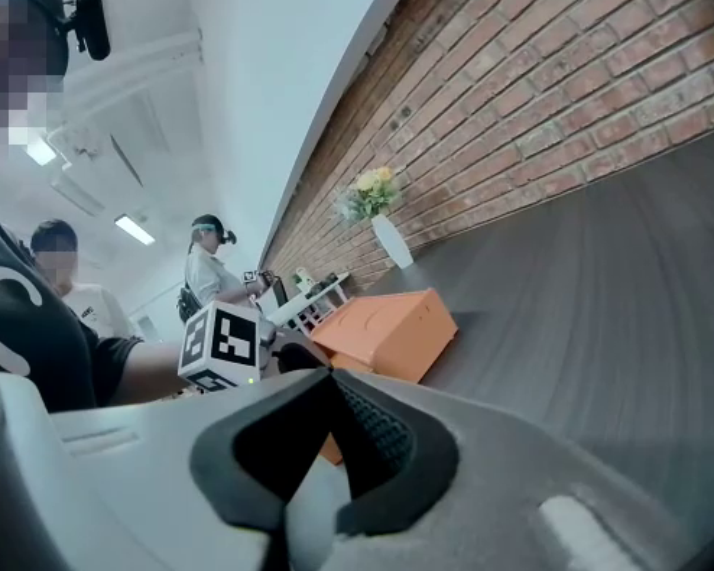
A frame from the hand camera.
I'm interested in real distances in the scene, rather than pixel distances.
I'm wondering how far the spot at pixel (140, 174) is from the spot at pixel (402, 110). No need to be exact.
315 centimeters

What depth would a depth sensor at the camera report for the spot at pixel (320, 353)? No need to be exact.
31 centimeters

distance from camera to the spot at pixel (458, 133)? No need to be exact.
52 centimeters

Which is closest to the camera between the spot at pixel (301, 302) and the spot at pixel (140, 174)?
the spot at pixel (301, 302)

When you look at this picture and think about how far things are from the camera, which would you say is nearer, the spot at pixel (234, 93) or the spot at pixel (289, 282)?
the spot at pixel (234, 93)

Where along the depth axis is the spot at pixel (402, 110), counting from the camera? No need to be exact.
58 centimeters

